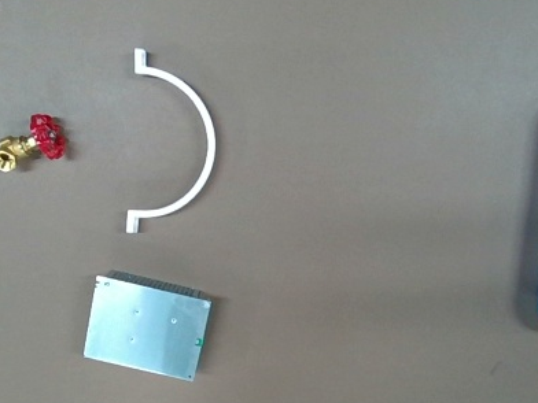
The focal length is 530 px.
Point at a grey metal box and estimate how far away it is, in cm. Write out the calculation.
Position in the image: (148, 324)
Edges: (90, 311), (203, 337)
Size in pixels = √((203 − 90)² + (337 − 311)²) = 116 px
Physical size ≈ 12.9 cm
Depth = focal length × physical size ÷ size in pixels = 530 × 12.9 ÷ 116 = 58.9 cm
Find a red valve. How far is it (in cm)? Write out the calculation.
Position in the image: (44, 126)
Edges: (38, 114), (59, 157)
Size in pixels = √((59 − 38)² + (157 − 114)²) = 48 px
Physical size ≈ 5.0 cm
Depth = focal length × physical size ÷ size in pixels = 530 × 5.0 ÷ 48 = 55.2 cm
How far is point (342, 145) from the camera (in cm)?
58.6
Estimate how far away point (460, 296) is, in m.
0.612
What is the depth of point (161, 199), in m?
0.607
